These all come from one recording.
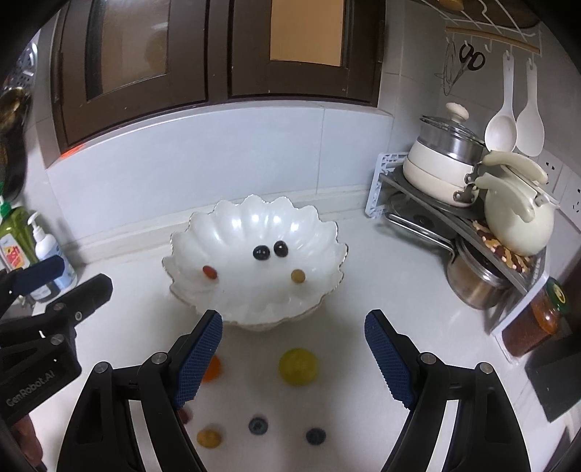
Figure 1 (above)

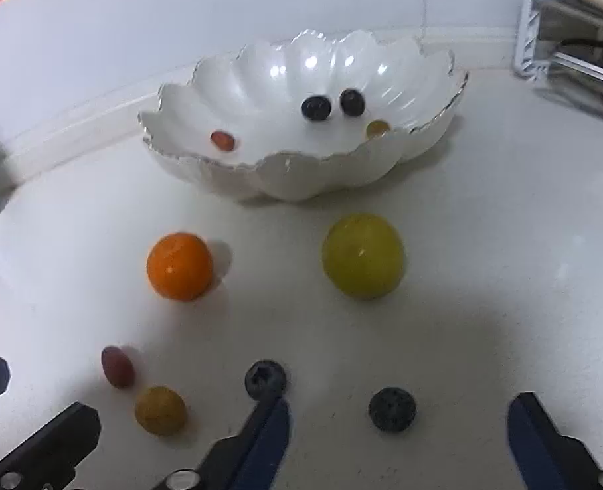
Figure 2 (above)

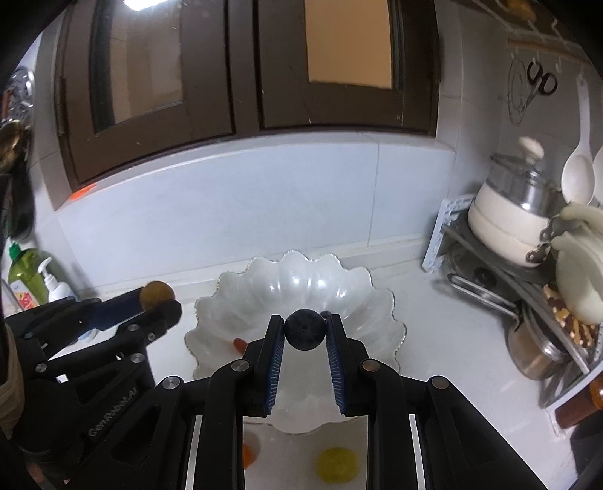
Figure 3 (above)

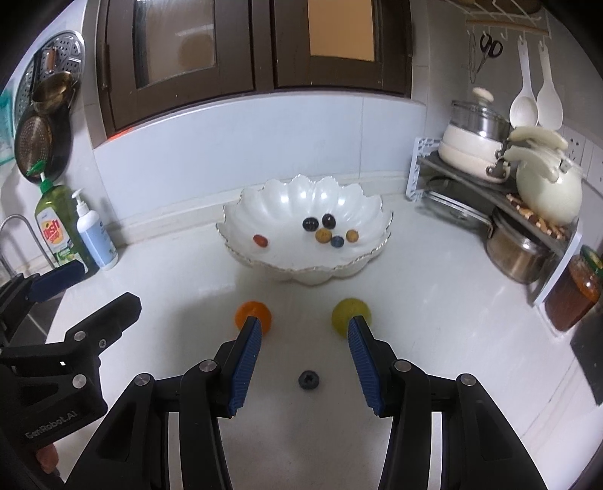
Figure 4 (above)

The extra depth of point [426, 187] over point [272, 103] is 125 mm.
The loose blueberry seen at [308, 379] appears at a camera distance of 224 mm.
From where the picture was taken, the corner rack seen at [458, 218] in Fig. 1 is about 320 mm away.
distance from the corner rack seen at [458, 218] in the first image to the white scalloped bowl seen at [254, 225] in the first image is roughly 391 mm
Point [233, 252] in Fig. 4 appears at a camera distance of 297 mm.
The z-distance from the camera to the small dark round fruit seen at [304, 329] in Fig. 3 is 118 mm.
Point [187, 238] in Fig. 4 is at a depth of 449 mm.
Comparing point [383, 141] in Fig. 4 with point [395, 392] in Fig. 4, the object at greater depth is point [383, 141] in Fig. 4.
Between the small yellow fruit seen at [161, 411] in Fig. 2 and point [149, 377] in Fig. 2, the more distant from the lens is point [149, 377] in Fig. 2.
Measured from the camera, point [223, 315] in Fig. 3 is 334 mm away.
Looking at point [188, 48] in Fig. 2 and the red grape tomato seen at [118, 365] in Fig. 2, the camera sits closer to the red grape tomato seen at [118, 365] in Fig. 2.
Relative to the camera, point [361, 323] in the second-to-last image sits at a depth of 327 mm.
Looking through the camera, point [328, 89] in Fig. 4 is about 429 mm away.
